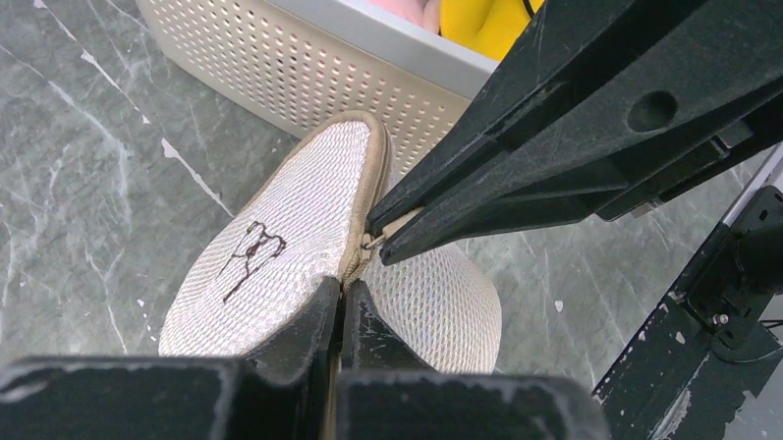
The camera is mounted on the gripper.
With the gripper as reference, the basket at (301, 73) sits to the left.
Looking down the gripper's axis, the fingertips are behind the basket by 0.193 m.
